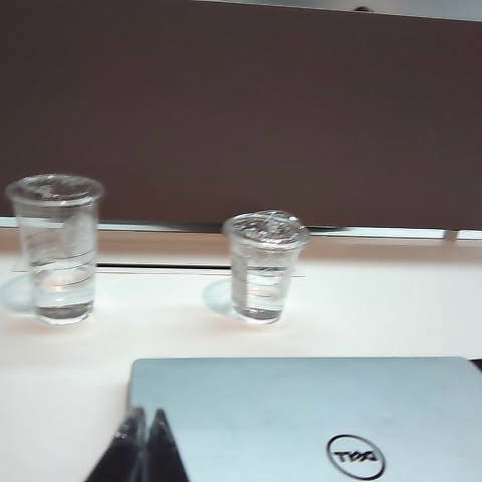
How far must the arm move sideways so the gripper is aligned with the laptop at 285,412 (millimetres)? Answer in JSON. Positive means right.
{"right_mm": 82}
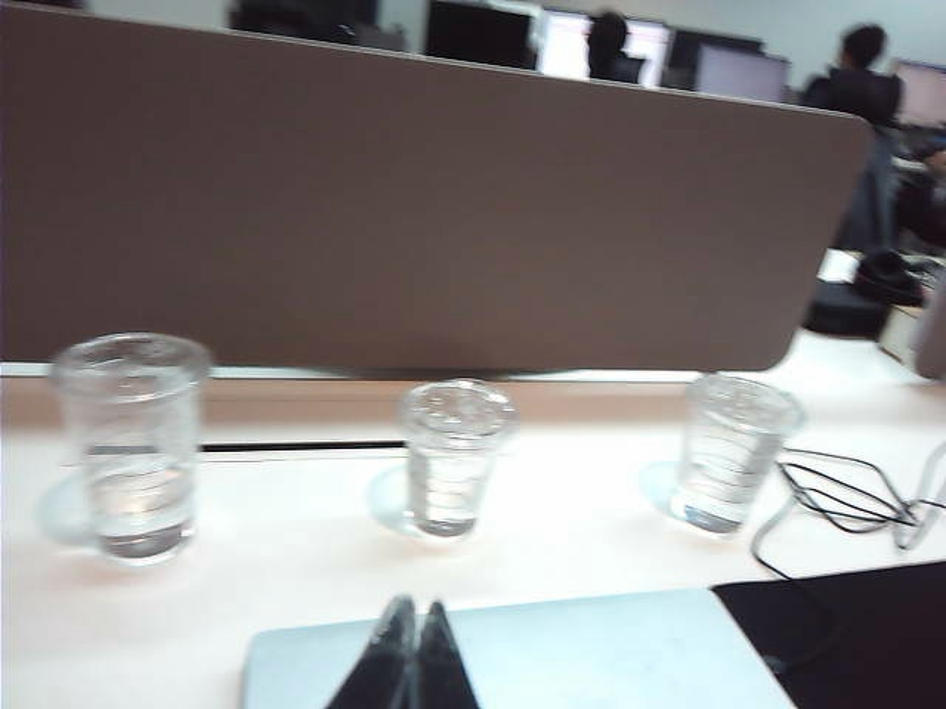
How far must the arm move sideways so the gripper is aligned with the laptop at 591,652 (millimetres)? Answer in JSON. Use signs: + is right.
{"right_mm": 76}
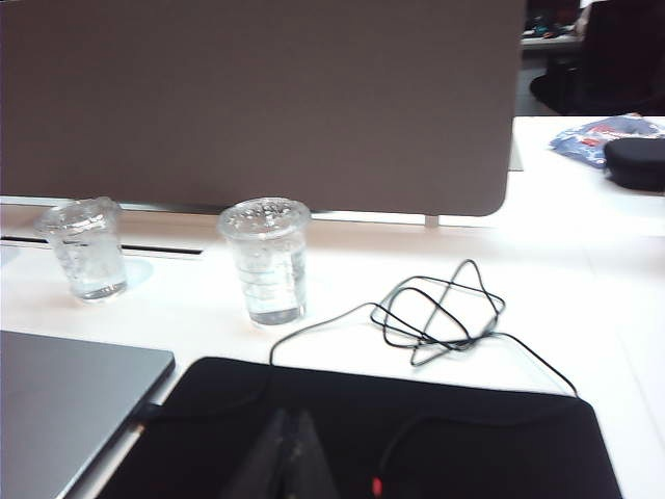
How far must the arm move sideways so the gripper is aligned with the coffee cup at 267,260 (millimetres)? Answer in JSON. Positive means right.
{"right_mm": -67}
